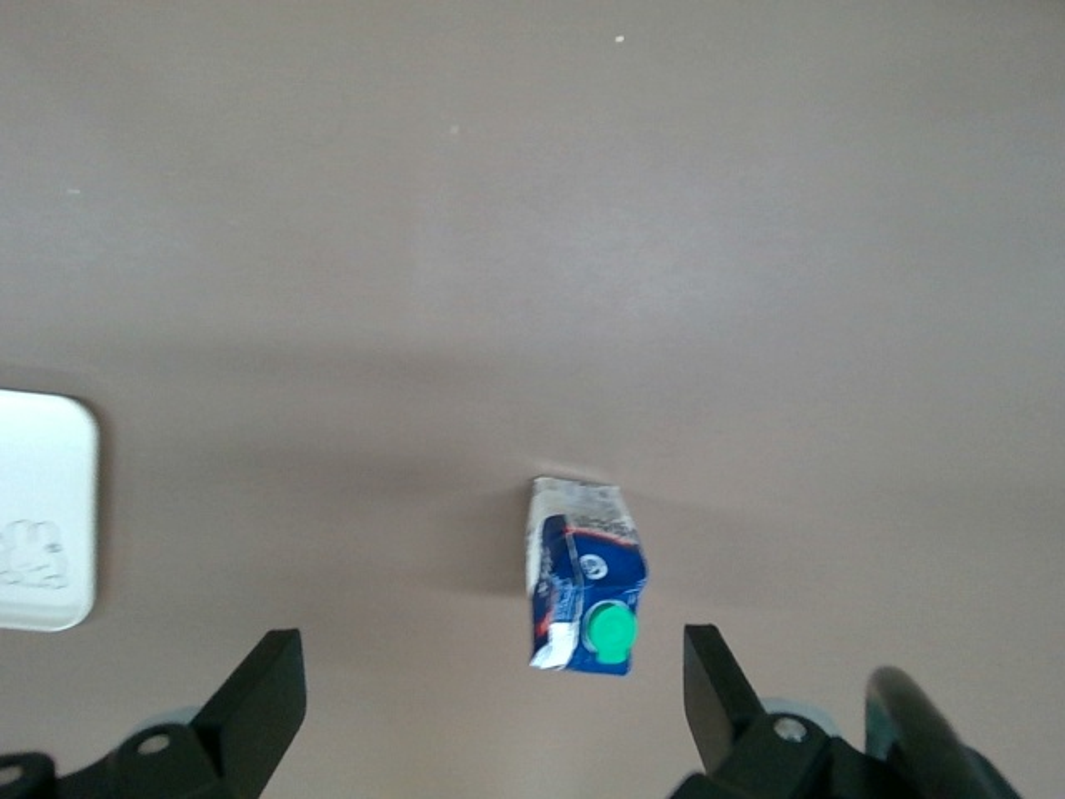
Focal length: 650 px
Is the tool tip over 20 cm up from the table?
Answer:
Yes.
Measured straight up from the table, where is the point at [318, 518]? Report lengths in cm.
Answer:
Approx. 0.0 cm.
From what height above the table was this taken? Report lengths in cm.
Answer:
Approx. 57.3 cm.
